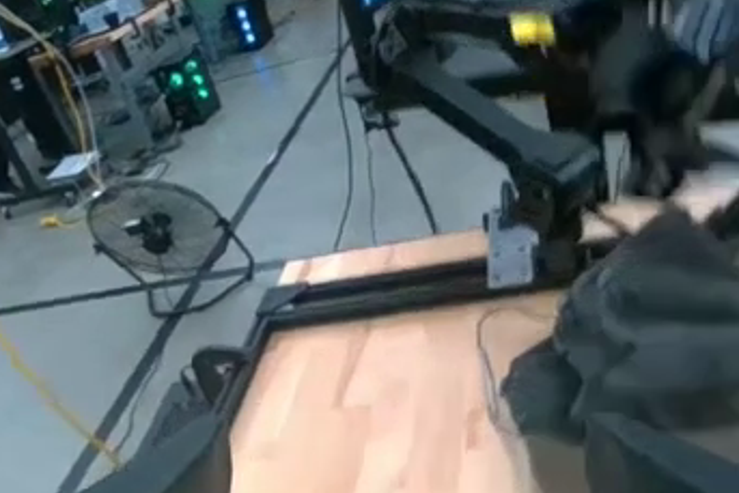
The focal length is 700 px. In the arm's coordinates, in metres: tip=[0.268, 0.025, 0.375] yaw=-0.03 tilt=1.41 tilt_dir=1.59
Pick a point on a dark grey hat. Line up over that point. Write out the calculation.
Dark grey hat: at (671, 330)
Where the gripper would land: below the picture
Gap right in the picture ≈ 0.156 m
Gap up in the picture ≈ 0.302 m
Picture right, in the arm's axes = (cos(yaw), sin(yaw)) = (cos(-0.03), sin(-0.03)) = (1.000, -0.030)
Picture up, in the arm's axes = (-sin(yaw), cos(yaw)) = (0.030, 1.000)
Move = gap right × picture right + gap up × picture up = 0.156 × (1.000, -0.030) + 0.302 × (0.030, 1.000) = (0.165, 0.297) m
New position = tip + move = (0.268, 0.025) + (0.165, 0.297) = (0.433, 0.322) m
Length of the move = √(0.165² + 0.297²) = 0.340 m
Already lined up (within 0.02 m)? 0.340 ≥ 0.02, so no
